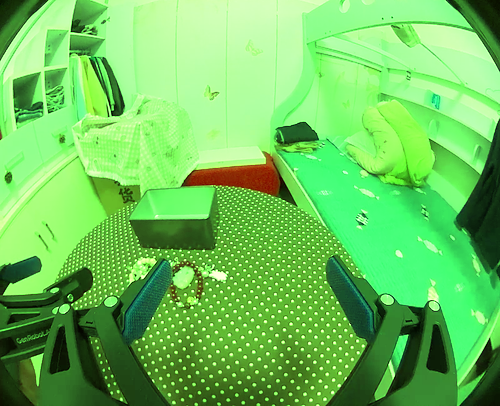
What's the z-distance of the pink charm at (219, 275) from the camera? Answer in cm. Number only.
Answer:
26.7
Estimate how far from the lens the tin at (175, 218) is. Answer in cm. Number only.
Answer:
27.4
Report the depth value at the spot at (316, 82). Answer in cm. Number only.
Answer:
134.7
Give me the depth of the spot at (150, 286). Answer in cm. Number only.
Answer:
8.1
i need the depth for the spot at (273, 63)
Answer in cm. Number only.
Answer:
124.1
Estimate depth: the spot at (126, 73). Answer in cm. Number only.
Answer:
103.0
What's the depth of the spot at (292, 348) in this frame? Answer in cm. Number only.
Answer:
18.2
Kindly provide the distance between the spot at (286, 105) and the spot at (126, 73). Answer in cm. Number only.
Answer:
137.4
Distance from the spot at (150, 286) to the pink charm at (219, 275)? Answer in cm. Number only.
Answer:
19.6
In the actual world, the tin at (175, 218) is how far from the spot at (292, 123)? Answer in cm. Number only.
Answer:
158.0
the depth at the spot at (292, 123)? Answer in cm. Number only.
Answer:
156.2
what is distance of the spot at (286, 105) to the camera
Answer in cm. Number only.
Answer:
145.4
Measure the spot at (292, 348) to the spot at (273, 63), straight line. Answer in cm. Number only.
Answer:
171.4
